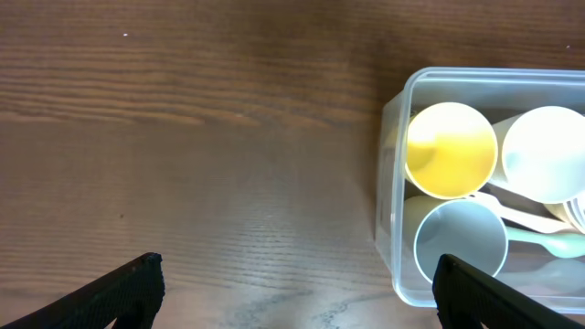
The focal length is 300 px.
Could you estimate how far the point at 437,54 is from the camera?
1.037 ft

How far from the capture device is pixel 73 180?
0.32m

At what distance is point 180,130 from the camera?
0.32 metres

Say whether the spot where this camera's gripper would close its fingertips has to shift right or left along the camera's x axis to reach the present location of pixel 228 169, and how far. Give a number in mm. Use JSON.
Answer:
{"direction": "left", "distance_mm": 70}

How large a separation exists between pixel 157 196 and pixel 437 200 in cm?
27.8

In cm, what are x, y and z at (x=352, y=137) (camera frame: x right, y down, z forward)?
(6.2, -3.0, 32.0)

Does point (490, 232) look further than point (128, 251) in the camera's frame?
No

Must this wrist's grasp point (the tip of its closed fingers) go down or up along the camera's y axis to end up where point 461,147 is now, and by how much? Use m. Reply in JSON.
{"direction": "up", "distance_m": 0.049}

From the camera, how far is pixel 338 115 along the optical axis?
12.57 inches

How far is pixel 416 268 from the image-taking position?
9.35 inches

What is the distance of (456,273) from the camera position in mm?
80

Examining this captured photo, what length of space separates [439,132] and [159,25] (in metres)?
0.30

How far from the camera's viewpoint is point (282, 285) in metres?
0.33

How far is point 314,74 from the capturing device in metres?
0.32

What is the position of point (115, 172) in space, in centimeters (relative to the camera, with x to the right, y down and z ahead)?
(-19.4, 0.7, 32.1)

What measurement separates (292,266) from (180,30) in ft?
0.92

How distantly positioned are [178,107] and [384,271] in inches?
11.32

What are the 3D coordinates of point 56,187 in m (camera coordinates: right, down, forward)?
(-0.261, 0.024, 0.321)

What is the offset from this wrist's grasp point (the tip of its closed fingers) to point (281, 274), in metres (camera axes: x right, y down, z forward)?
(-0.014, 0.087, 0.232)

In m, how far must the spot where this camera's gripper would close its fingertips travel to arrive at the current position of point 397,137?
0.16

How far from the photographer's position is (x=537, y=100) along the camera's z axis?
0.846 ft

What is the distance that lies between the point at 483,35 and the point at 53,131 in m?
0.47

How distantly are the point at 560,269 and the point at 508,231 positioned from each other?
7.6 centimetres

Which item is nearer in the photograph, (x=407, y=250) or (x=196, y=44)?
(x=407, y=250)

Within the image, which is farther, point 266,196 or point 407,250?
point 266,196
